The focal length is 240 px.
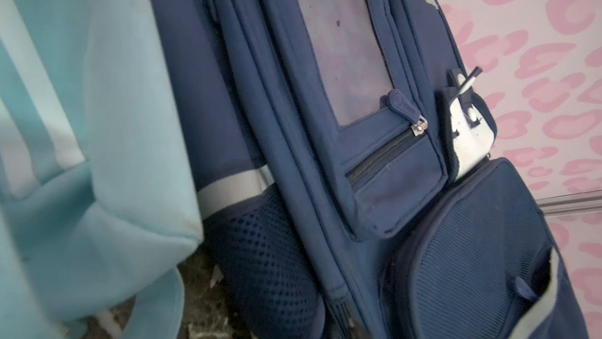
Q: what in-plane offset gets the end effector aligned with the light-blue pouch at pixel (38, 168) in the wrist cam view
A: Left: 2.8 in / up: 2.4 in.
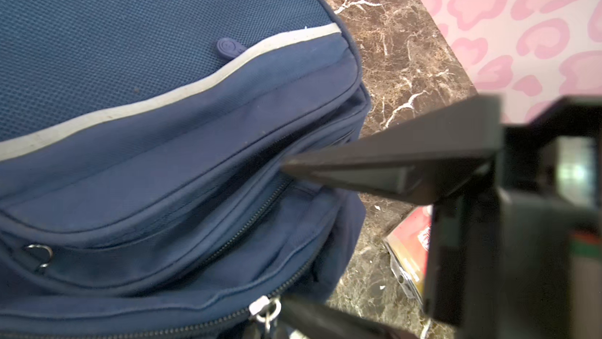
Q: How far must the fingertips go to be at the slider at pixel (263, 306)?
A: About 0.6 in.
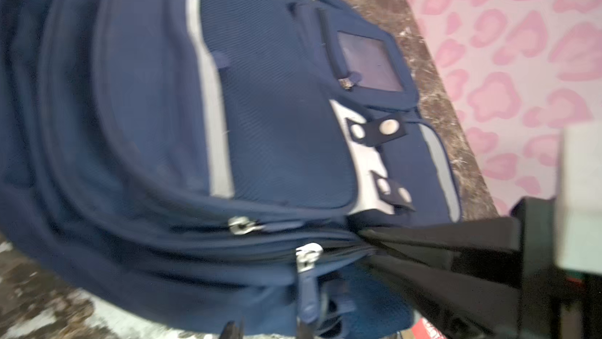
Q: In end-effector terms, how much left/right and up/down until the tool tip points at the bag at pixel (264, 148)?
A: Right: 0.1 in / up: 1.9 in.
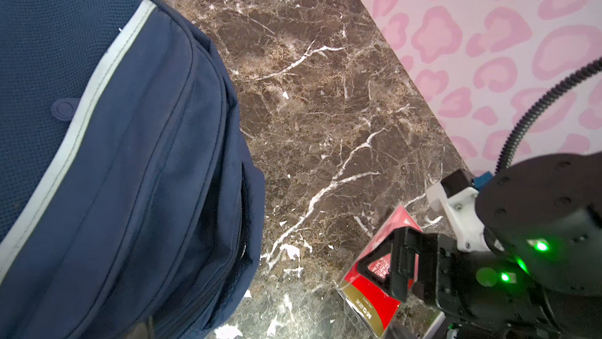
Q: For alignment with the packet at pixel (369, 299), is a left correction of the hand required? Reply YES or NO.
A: NO.
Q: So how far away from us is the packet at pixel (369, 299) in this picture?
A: About 11.8 in.
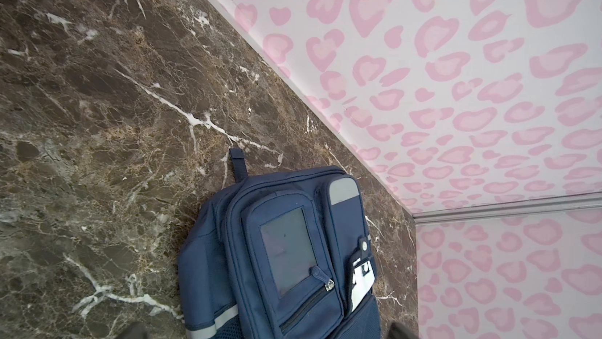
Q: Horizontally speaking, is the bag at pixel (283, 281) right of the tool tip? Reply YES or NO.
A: YES.
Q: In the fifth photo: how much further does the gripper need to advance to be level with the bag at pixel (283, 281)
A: About 6.0 in.
